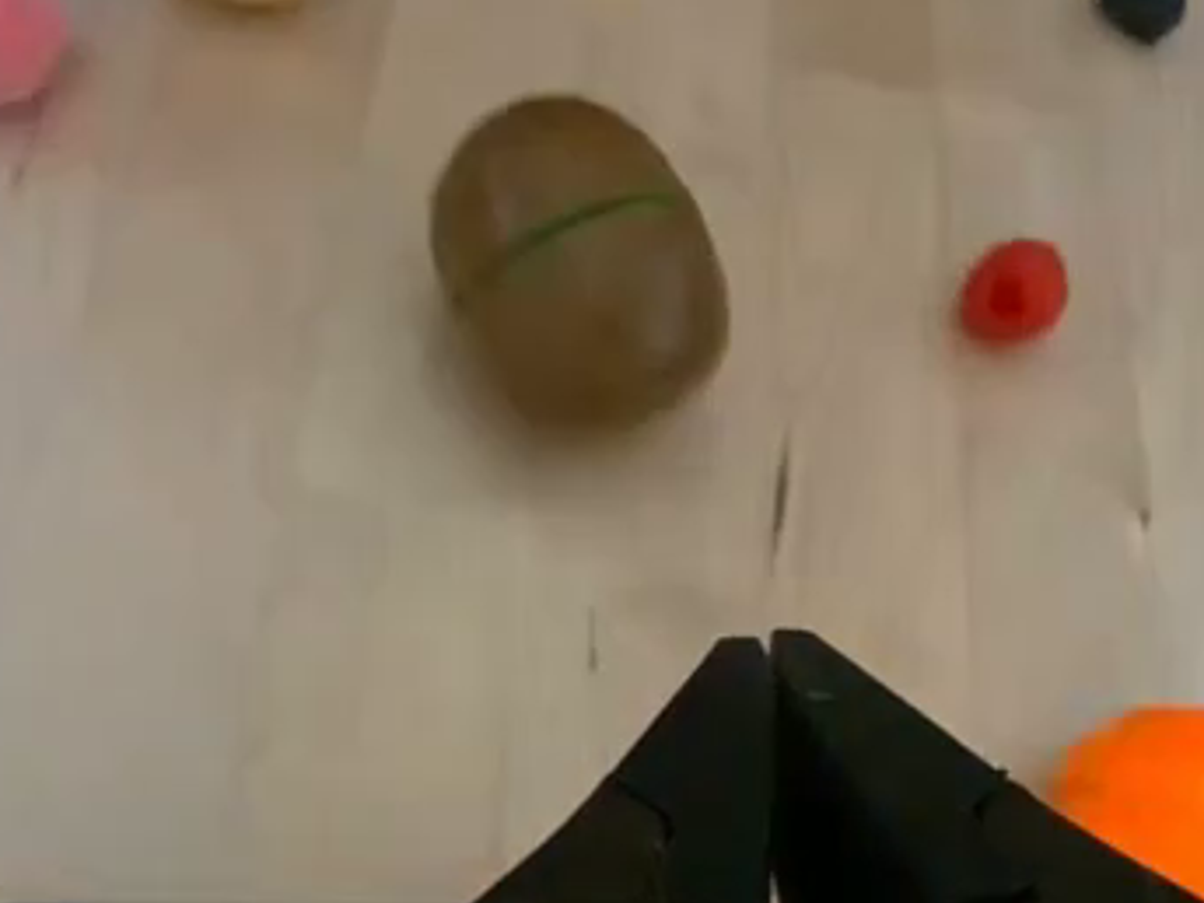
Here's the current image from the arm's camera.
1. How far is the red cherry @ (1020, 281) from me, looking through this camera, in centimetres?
25.4
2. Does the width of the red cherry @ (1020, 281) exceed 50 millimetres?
No.
